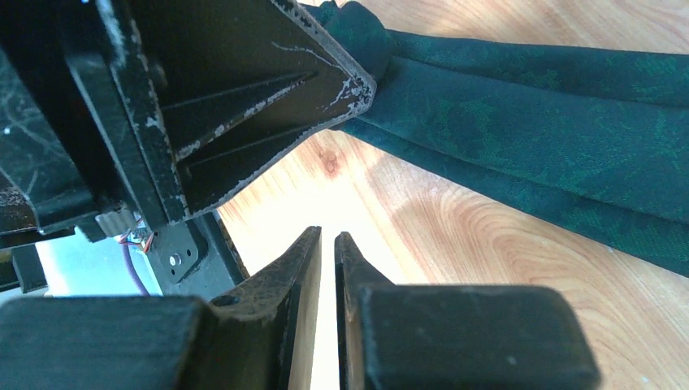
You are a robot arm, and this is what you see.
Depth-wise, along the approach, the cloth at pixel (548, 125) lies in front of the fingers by 8 mm.
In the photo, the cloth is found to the right of the gripper.
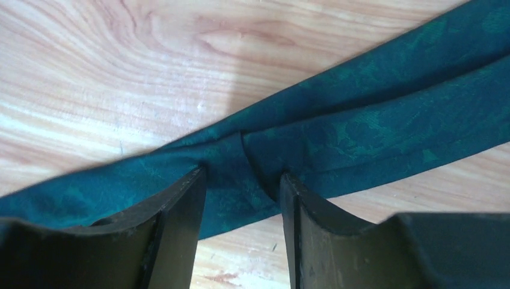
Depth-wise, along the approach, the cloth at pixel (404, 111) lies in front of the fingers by 11 mm.
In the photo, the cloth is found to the right of the gripper.
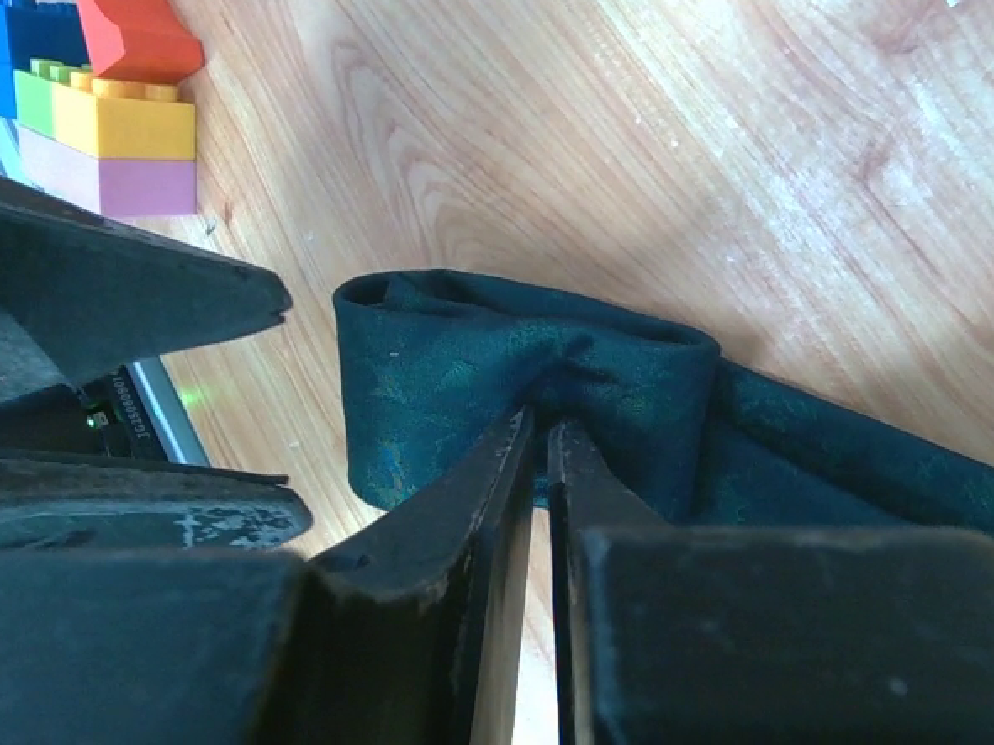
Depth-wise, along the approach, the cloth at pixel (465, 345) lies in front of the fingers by 9 mm.
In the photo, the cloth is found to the left of the gripper.
